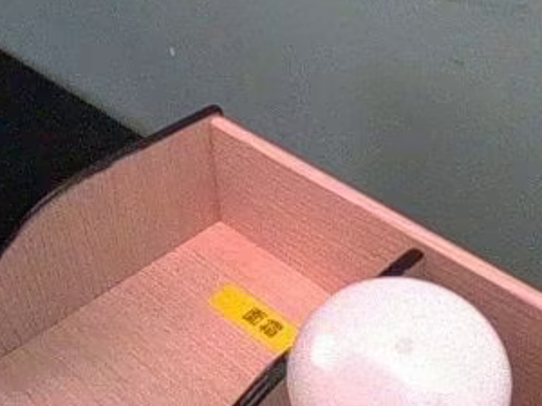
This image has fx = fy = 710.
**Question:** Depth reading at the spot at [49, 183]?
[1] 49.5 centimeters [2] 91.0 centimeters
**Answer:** [1]

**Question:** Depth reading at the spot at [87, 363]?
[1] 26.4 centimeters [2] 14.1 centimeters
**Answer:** [1]

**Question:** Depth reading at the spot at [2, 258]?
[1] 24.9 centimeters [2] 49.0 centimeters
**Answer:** [1]

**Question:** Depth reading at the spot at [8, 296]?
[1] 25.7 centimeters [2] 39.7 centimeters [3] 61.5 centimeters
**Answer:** [1]

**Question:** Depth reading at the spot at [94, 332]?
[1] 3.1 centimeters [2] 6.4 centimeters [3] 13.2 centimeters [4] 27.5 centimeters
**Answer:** [4]

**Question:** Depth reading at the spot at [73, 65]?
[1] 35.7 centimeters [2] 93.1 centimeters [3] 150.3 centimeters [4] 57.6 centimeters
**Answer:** [4]

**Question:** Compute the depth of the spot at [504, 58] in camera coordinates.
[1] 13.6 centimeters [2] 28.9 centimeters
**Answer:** [2]

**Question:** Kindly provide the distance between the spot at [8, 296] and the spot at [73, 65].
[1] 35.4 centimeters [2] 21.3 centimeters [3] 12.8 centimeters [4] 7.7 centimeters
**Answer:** [1]

